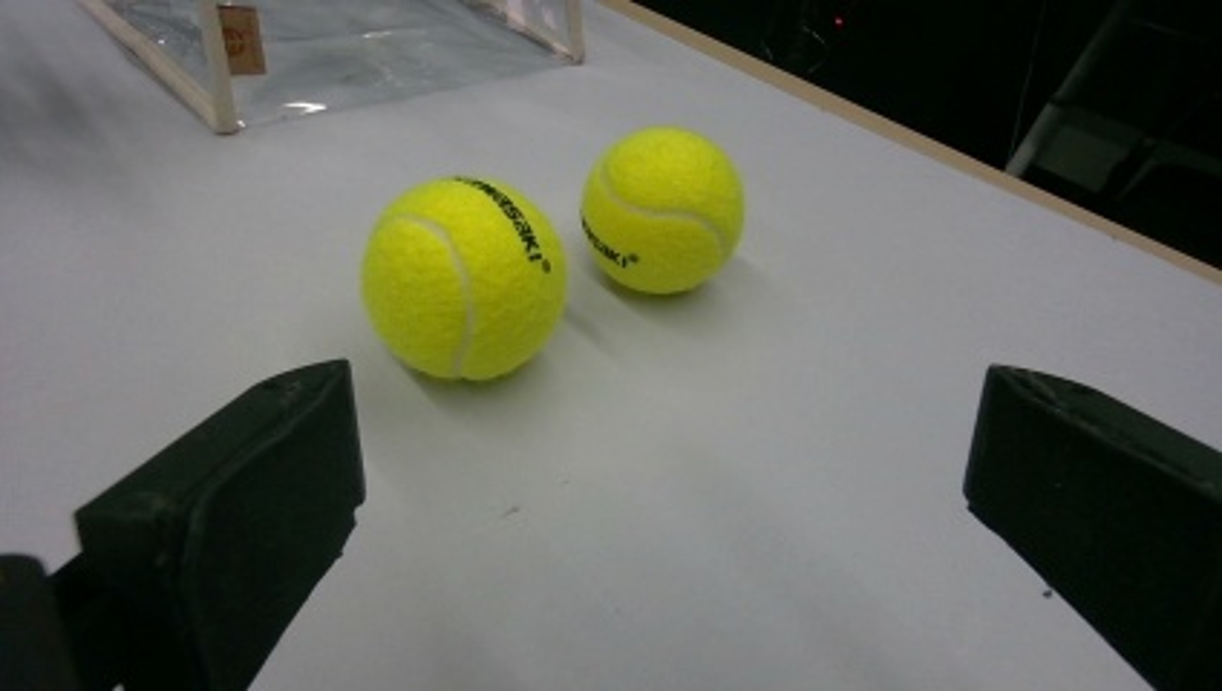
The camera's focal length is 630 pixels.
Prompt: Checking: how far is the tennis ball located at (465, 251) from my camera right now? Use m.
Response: 0.179 metres.

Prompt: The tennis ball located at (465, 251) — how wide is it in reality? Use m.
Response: 0.060 metres or so.

